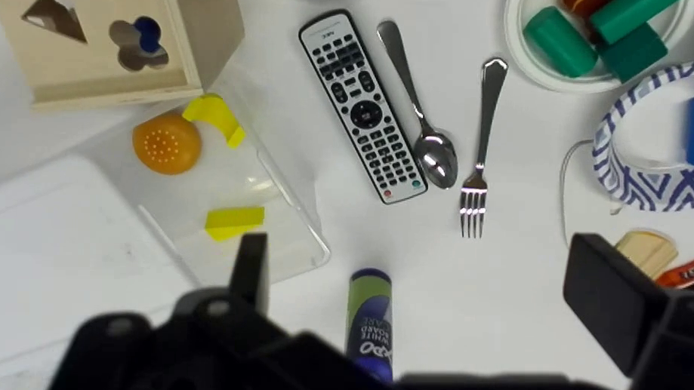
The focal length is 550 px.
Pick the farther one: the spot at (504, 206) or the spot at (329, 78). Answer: The spot at (504, 206)
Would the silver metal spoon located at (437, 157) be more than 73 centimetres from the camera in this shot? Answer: No
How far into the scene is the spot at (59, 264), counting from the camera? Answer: 53.4 centimetres
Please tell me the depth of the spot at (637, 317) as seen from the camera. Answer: 13.2 centimetres
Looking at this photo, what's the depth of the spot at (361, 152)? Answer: 55.8 centimetres
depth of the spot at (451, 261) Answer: 65.3 centimetres
